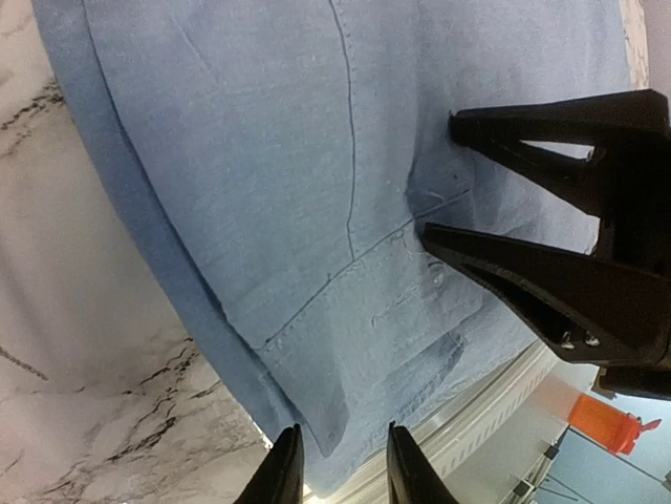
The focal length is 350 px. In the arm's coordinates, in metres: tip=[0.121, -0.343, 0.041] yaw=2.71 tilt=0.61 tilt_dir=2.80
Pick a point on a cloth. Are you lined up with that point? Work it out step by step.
Cloth: pixel (274, 156)
Going straight down, the gripper lands at: (297, 389)
Offset right in the picture ≈ 0.001 m
Offset up in the picture ≈ 0.076 m
Picture right, in the arm's axes = (cos(yaw), sin(yaw)) = (cos(2.71), sin(2.71)) = (-0.908, 0.418)
Picture up, in the arm's axes = (-sin(yaw), cos(yaw)) = (-0.418, -0.908)
Move = offset right · picture right + offset up · picture up = 0.001 · (-0.908, 0.418) + 0.076 · (-0.418, -0.908) = (-0.033, -0.069) m
Goal = tip + move = (0.121, -0.343) + (-0.033, -0.069) = (0.088, -0.412) m
Distance to move = √((-0.033)² + (-0.069)²) = 0.076 m
Lined up (within 0.02 m)? 0.076 ≥ 0.02, so no
